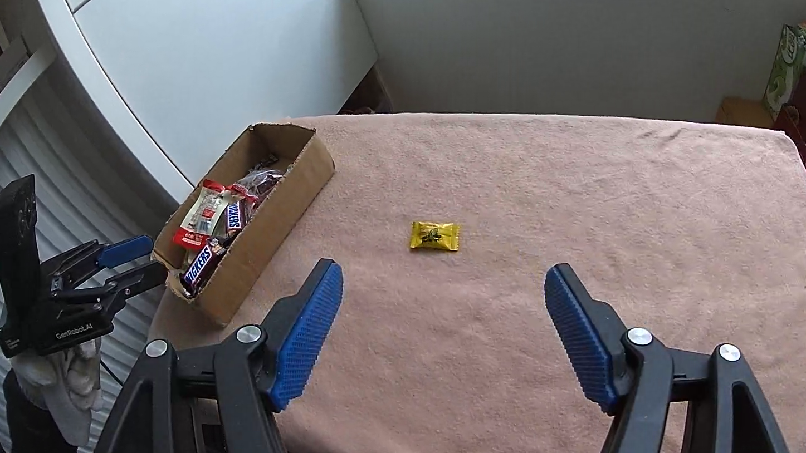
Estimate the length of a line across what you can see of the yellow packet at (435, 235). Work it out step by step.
Physical span ≈ 4.6 cm
Edges: (411, 234), (458, 237)
Apparent span = √((458 - 411)² + (237 - 234)²) = 47 px
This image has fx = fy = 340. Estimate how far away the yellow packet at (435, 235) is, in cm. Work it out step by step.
Depth = focal length × physical span / apparent span = 340 × 4.6 / 47 = 33.3 cm
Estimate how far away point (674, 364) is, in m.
0.061
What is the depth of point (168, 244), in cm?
35.5
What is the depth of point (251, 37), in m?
0.519
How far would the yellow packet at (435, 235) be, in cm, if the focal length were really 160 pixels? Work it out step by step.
Depth = focal length × physical span / apparent span = 160 × 4.6 / 47 = 15.7 cm
